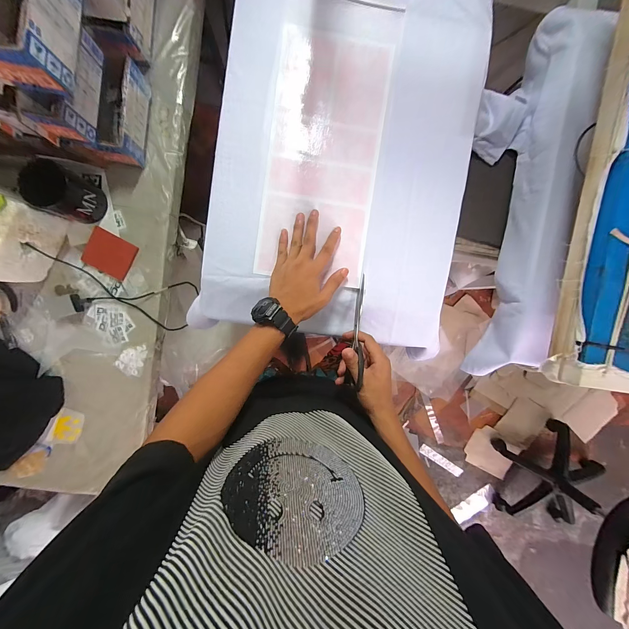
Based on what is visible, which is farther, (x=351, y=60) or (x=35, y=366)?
(x=35, y=366)

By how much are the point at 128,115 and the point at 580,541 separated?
8.118 feet

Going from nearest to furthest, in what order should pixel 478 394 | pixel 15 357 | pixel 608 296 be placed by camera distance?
pixel 608 296 < pixel 15 357 < pixel 478 394

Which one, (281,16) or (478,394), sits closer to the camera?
(281,16)

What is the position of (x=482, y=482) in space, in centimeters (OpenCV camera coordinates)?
(87.0, 87.3, 142.9)

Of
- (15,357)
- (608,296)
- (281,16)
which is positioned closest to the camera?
(608,296)

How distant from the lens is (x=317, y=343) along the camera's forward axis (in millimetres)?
1316

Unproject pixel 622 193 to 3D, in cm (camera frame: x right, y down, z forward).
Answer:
(38.9, -15.4, 35.1)

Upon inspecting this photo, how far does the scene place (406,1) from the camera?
432 millimetres

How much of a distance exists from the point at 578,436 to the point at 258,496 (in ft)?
6.386

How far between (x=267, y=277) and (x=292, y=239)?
72 millimetres

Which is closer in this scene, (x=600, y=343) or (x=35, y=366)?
(x=600, y=343)

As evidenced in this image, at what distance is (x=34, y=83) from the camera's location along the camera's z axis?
0.374 metres

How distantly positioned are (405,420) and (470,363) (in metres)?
0.931

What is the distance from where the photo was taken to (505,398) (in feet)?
4.553

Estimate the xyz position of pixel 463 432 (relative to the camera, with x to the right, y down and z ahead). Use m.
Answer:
(0.762, 0.603, 1.405)

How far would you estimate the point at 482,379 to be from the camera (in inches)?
54.47

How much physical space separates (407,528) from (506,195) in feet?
1.964

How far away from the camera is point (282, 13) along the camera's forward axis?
16.74 inches

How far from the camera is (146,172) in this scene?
21.69 inches

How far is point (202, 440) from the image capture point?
1.034ft

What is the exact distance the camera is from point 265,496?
0.243 m

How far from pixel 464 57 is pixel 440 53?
0.136 feet
